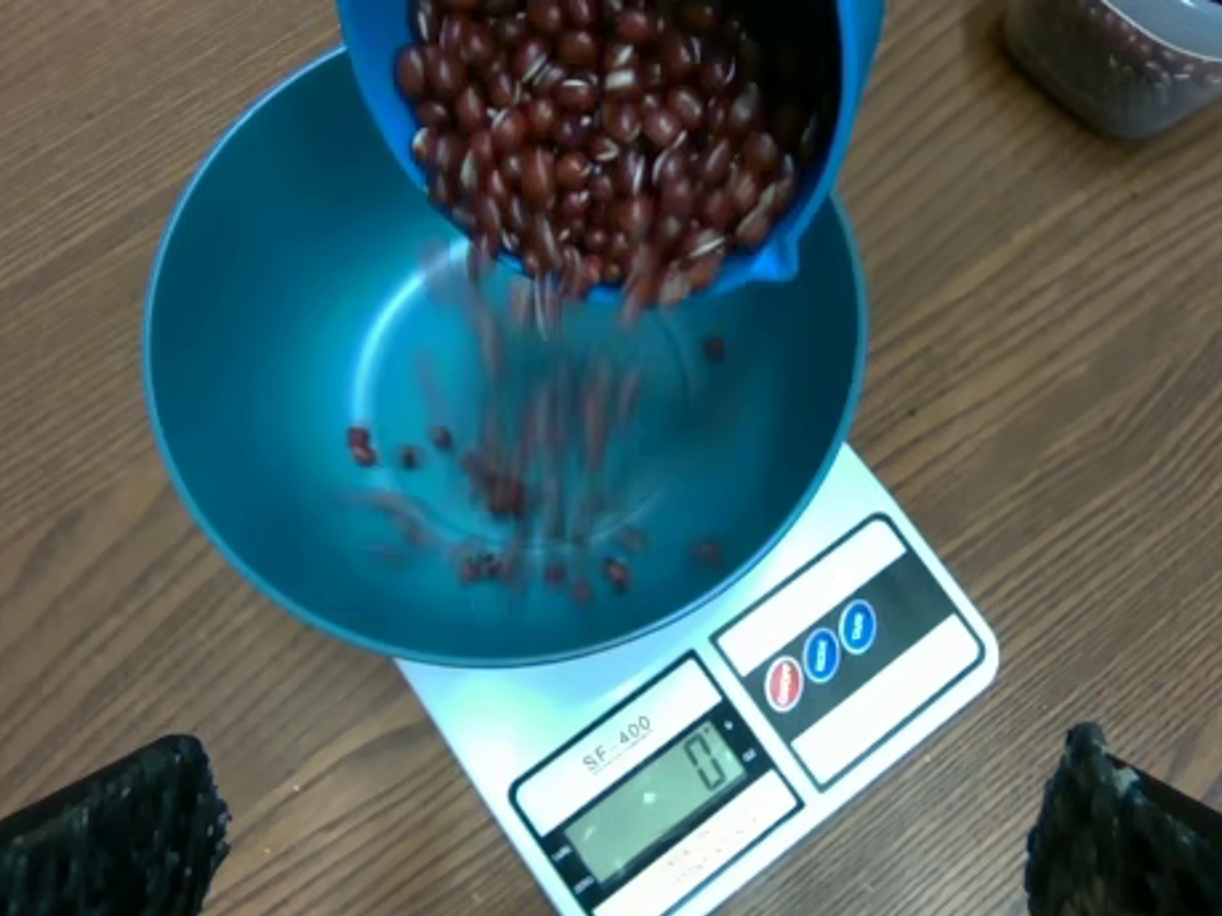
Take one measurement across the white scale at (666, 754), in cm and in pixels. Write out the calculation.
Actual size ≈ 15.2 cm
Opposite edges: (501, 827), (924, 545)
Size in pixels = √((924 − 501)² + (827 − 545)²) = 508 px
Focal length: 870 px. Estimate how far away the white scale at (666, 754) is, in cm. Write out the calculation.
Distance from the camera = focal length × actual size / size in pixels = 870 × 15.2 / 508 = 26.0 cm
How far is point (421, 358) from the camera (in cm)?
26.4
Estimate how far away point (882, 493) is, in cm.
27.3
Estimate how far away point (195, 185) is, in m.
0.21
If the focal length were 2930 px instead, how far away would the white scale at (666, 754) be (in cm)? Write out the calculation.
Distance from the camera = focal length × actual size / size in pixels = 2930 × 15.2 / 508 = 87.7 cm
